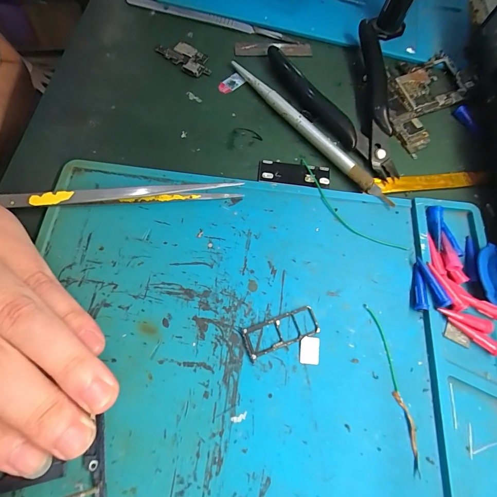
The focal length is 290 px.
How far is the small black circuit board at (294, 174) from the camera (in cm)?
18.0
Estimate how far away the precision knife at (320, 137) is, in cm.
18.8
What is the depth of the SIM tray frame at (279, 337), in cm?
14.7
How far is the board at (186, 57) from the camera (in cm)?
20.6
